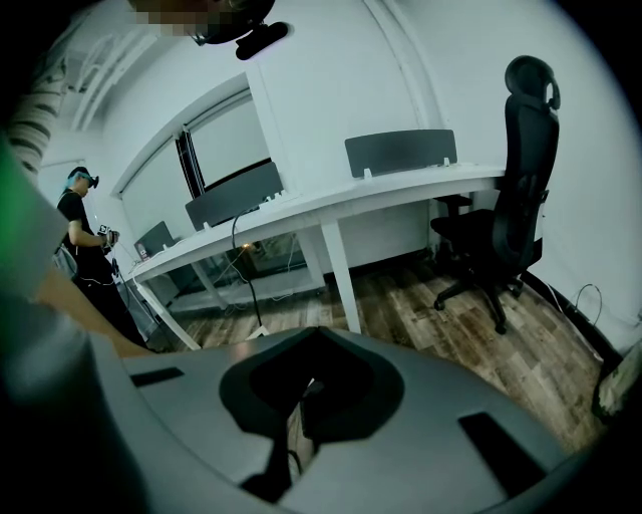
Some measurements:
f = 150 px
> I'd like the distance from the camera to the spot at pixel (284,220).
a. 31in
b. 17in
b
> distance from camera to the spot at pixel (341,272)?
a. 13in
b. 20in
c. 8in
b
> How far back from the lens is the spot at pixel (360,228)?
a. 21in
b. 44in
b
